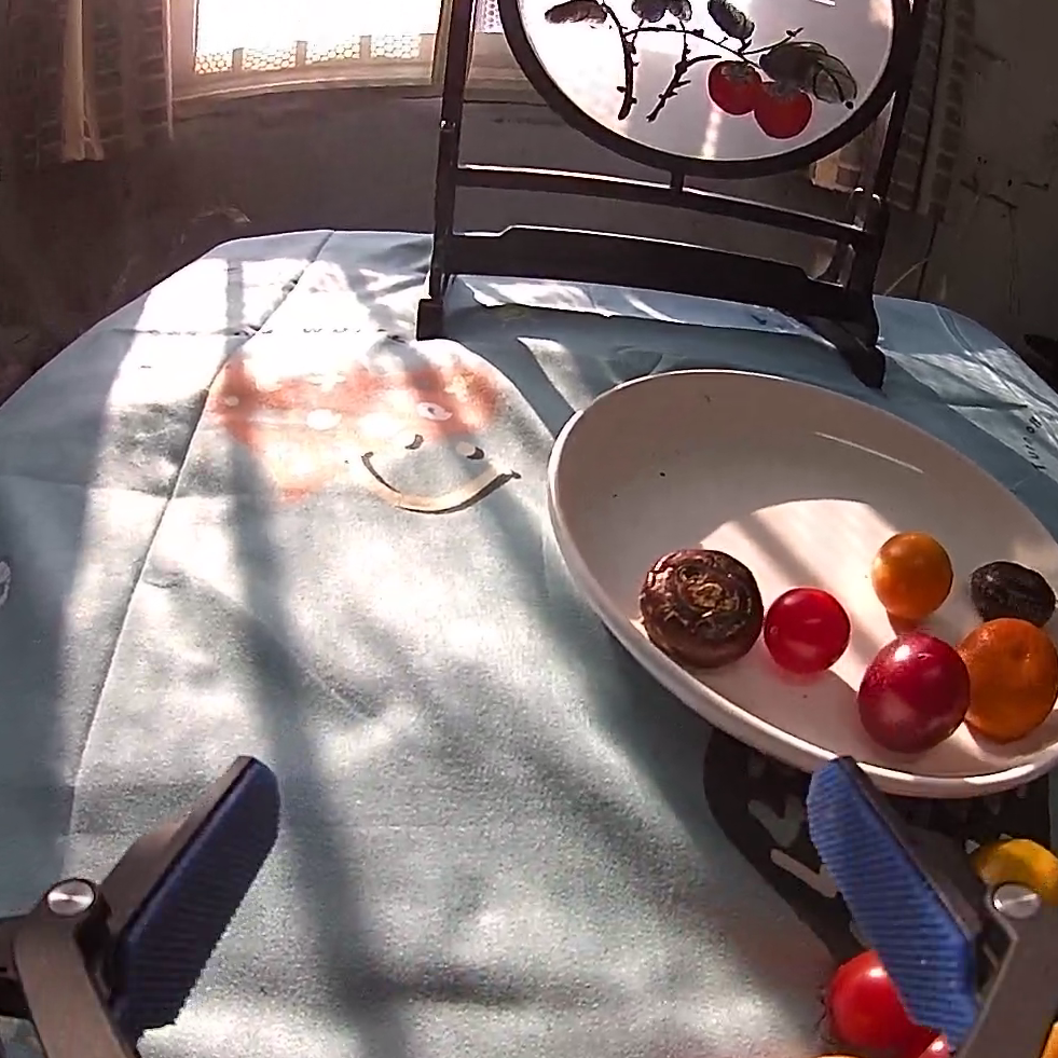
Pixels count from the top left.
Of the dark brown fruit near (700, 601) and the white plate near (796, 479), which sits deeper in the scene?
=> It would be the white plate.
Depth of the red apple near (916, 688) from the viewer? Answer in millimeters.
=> It's about 181 millimeters away.
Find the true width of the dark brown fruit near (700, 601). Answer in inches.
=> That'd be about 1.7 inches.
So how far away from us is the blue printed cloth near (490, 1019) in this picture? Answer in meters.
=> Close to 0.136 meters.
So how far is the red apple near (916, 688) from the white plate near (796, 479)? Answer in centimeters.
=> 16.3 centimeters or so.
